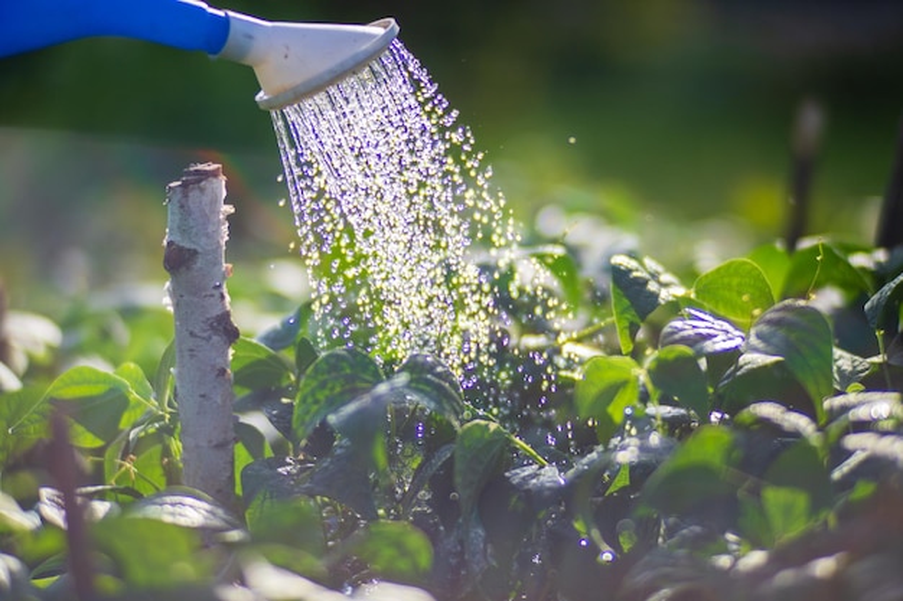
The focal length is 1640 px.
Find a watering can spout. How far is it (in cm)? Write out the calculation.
Position in the image: (302, 54)
Edges: (218, 56), (387, 46)
Apparent size = sqrt((387 - 218)**2 + (56 - 46)**2) = 169 px
Physical size ~ 14.3 cm
Depth = focal length * physical size / apparent size = 1640 * 14.3 / 169 = 138.8 cm
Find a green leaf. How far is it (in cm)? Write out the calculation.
Position in the image: (798, 346)
Edges: (772, 307), (830, 394)
Apparent size = sqrt((830 - 772)**2 + (394 - 307)**2) = 105 px
Physical size ~ 8.0 cm
Depth = focal length * physical size / apparent size = 1640 * 8.0 / 105 = 125.0 cm
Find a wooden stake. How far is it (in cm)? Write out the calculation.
Position in the image: (201, 327)
Edges: (195, 166), (218, 500)
Apparent size = sqrt((218 - 195)**2 + (500 - 166)**2) = 335 px
Physical size ~ 28.0 cm
Depth = focal length * physical size / apparent size = 1640 * 28.0 / 335 = 137.1 cm
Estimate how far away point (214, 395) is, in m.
1.380
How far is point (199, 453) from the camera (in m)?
1.382
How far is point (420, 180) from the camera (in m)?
1.585
